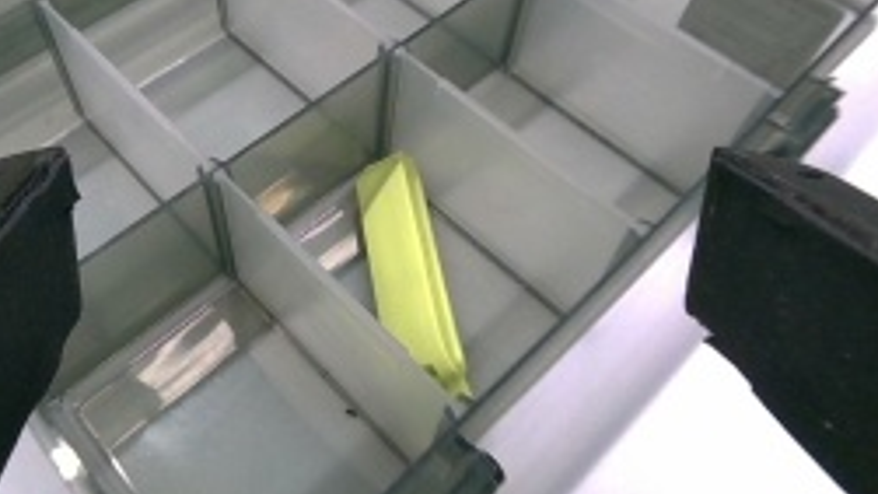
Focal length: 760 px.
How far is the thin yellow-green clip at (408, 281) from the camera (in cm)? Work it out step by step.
True size ≈ 1.5 cm
Opposite edges: (376, 290), (440, 274)
Size in pixels = √((440 - 376)² + (290 - 274)²) = 66 px
Distance from the camera = focal length · true size / size in pixels = 760 · 1.5 / 66 = 17.3 cm
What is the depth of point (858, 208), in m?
0.08
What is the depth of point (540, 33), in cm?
19.5
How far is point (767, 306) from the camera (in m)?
0.09
